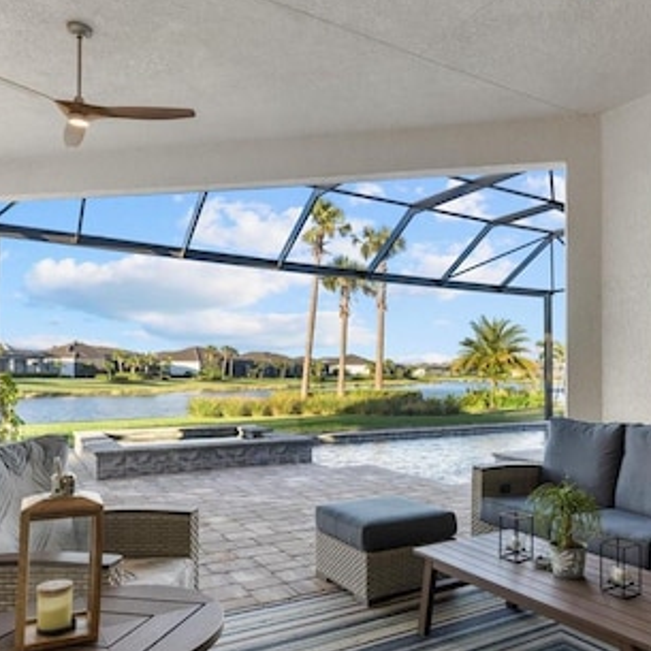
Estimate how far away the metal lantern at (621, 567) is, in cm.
269.7
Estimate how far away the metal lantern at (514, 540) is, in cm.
319.1
